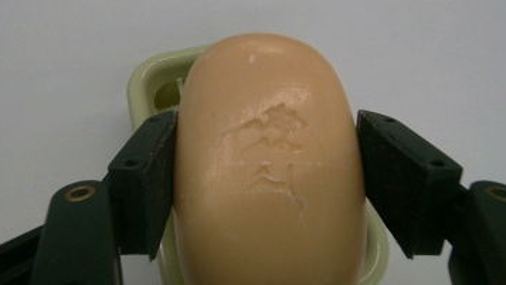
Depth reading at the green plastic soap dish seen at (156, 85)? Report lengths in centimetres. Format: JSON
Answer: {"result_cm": 14.8}
